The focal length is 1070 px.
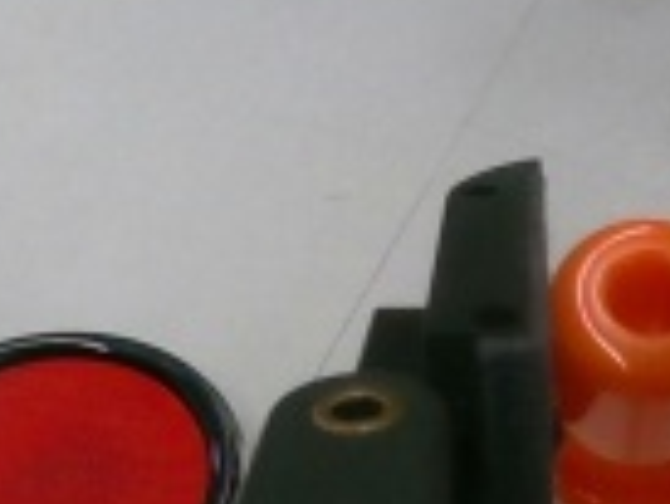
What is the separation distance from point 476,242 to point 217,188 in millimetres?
185

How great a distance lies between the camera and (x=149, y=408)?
8.48 inches

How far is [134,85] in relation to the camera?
298mm

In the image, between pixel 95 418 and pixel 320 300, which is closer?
pixel 95 418

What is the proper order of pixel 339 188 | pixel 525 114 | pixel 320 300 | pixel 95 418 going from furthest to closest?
pixel 525 114, pixel 339 188, pixel 320 300, pixel 95 418

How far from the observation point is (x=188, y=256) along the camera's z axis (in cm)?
25.9

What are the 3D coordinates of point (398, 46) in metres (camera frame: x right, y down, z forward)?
(0.020, -0.059, 0.316)

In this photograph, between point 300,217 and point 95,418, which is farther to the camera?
point 300,217

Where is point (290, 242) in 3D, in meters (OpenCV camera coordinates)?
(-0.009, -0.002, 0.263)

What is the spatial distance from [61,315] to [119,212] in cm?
3.3

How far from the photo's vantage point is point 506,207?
100mm

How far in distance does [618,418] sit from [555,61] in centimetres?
23.5

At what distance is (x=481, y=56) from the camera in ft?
1.038

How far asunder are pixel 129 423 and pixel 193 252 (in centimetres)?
5.7

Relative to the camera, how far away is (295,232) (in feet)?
0.870

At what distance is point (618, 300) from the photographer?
0.100 m

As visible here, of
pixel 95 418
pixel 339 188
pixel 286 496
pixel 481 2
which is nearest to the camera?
pixel 286 496

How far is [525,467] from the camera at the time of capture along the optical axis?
0.080 meters

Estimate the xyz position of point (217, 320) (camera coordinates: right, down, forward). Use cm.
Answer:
(-2.5, 1.6, 24.6)

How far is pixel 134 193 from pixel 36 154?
0.026m

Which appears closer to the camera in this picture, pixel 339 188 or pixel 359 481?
pixel 359 481

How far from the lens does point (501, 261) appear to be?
0.293 ft
